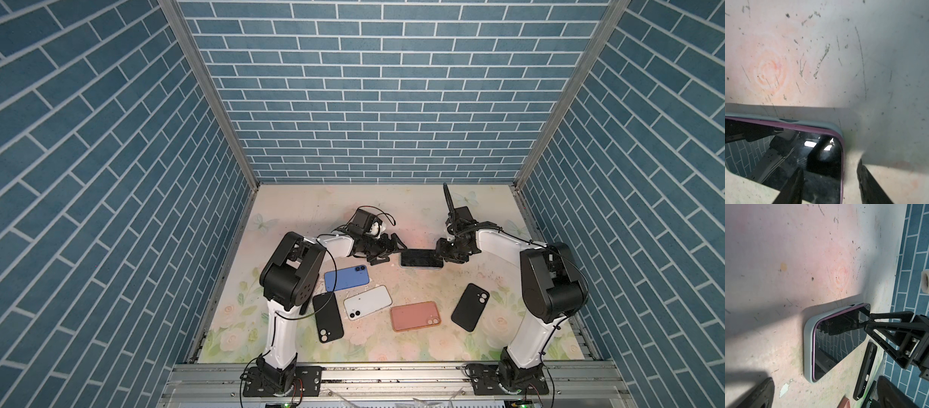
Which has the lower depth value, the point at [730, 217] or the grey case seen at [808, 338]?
Looks like the point at [730, 217].
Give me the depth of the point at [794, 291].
Somewhere near 10.2 cm.
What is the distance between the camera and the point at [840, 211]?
The depth is 14.0 cm.
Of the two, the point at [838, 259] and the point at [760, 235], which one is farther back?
The point at [838, 259], by depth.
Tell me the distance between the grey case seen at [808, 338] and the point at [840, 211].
I get 13.8 cm.
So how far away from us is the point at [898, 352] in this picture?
16.6 cm.
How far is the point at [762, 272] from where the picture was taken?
Depth: 8.0 cm.
